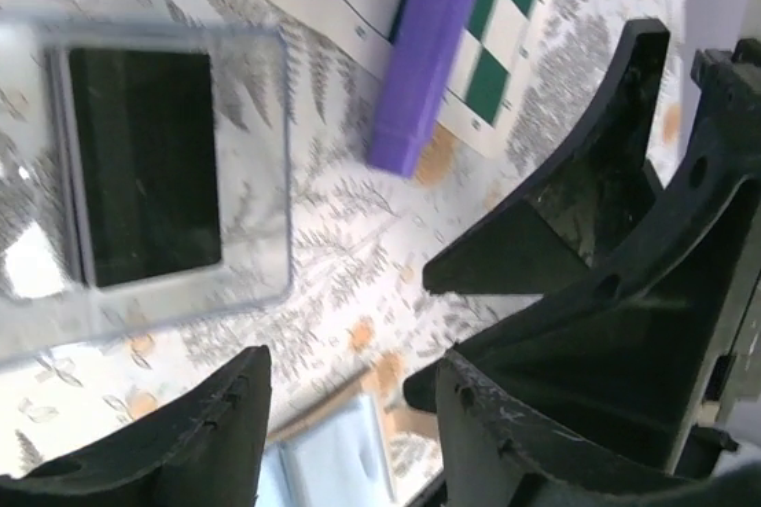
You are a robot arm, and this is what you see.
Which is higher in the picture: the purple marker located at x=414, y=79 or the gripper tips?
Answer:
the purple marker located at x=414, y=79
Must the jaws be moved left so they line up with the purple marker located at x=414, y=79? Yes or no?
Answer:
no
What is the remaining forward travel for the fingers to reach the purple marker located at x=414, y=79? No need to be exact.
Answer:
0.19 metres
